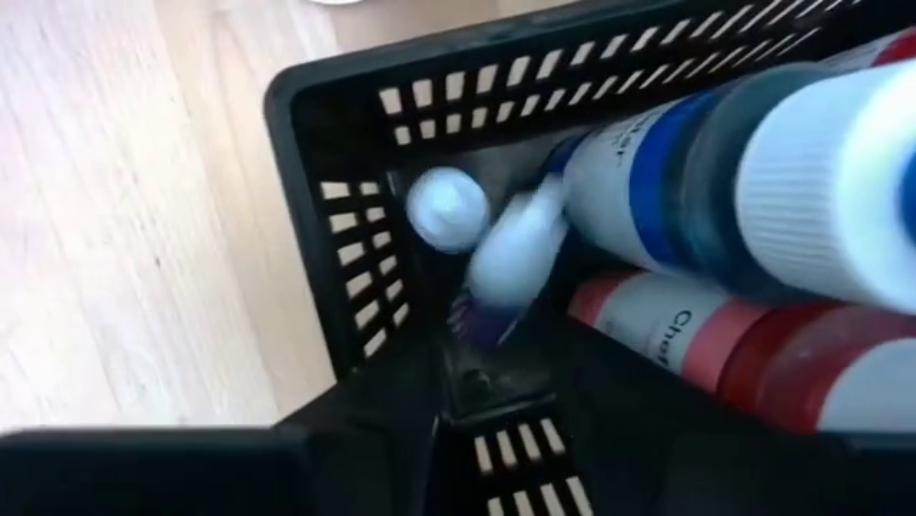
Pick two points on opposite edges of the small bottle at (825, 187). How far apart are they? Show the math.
True size ≈ 2.5 cm
Opposite edges: (825, 80), (825, 294)
Size in pixels = 294 − 80 = 214 px
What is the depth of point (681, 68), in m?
0.118
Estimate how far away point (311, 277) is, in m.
0.086
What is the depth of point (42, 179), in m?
0.134
